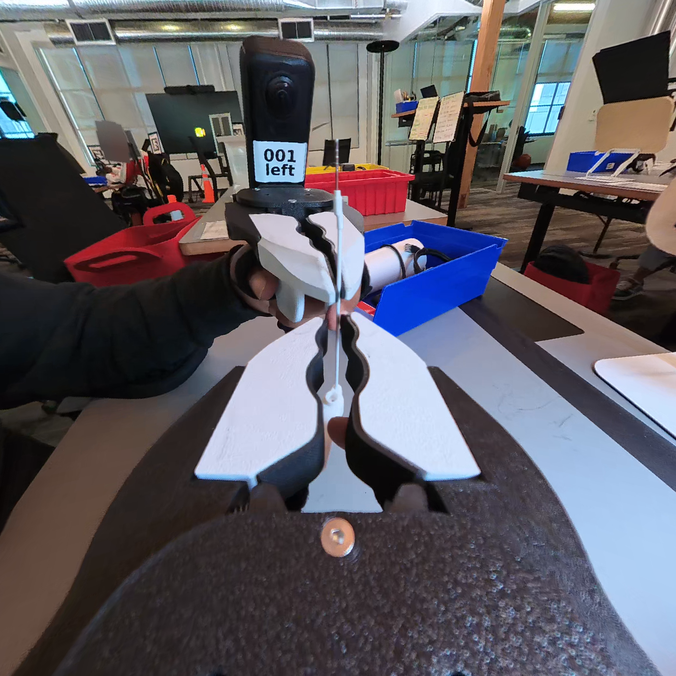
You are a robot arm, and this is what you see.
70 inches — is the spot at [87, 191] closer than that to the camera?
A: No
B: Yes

B: Yes

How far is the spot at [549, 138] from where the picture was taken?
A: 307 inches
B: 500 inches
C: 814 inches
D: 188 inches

D: 188 inches

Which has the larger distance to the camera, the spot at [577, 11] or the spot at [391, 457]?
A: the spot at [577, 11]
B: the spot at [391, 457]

A: the spot at [577, 11]

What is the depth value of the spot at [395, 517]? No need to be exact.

2 inches

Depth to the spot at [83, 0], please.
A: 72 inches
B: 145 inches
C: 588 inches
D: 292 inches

B: 145 inches

